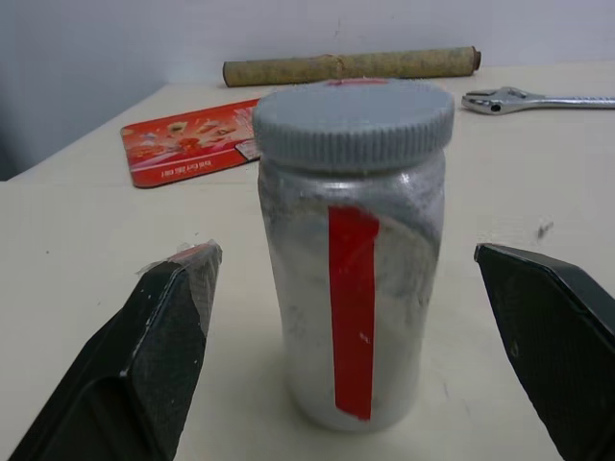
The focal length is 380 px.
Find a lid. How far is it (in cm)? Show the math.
Position in the image: (359, 124)
Endpoints: (253, 124), (452, 124)
Size in pixels = 452 − 253 = 199 px
True size ≈ 4.0 cm
Depth = focal length × true size ÷ size in pixels = 380 × 4.0 ÷ 199 = 7.6 cm
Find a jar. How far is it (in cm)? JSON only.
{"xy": [351, 175], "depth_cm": 7.7}
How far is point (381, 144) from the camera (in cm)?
7.4
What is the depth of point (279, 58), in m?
0.690
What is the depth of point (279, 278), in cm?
10.2
